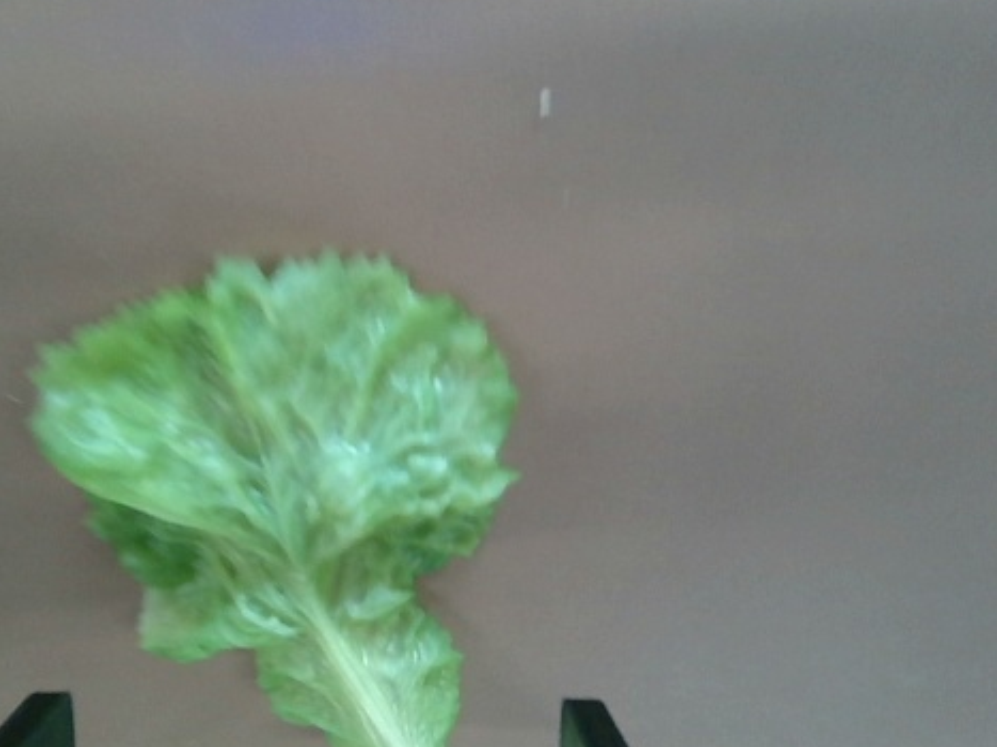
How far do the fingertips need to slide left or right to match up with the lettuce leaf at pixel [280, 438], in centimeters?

Left 1.2 centimetres

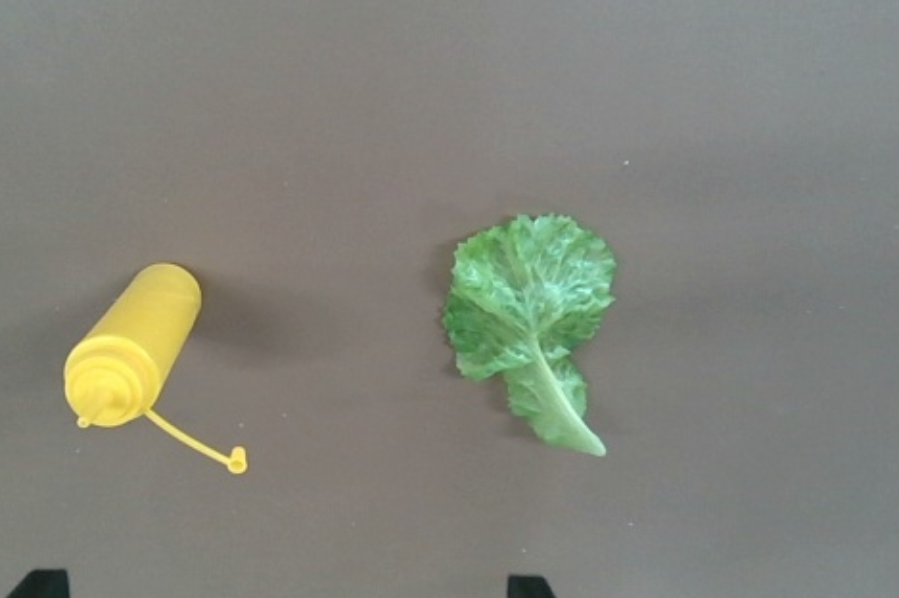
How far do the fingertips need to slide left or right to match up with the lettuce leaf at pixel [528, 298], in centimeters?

Right 13.4 centimetres

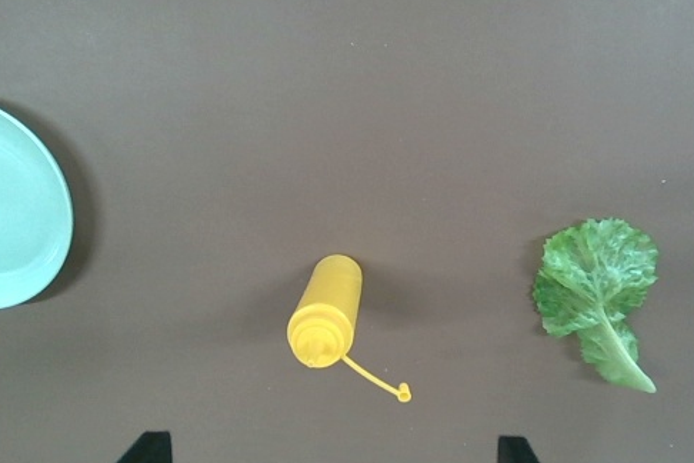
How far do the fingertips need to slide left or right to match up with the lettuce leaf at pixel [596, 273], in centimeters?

Right 21.5 centimetres

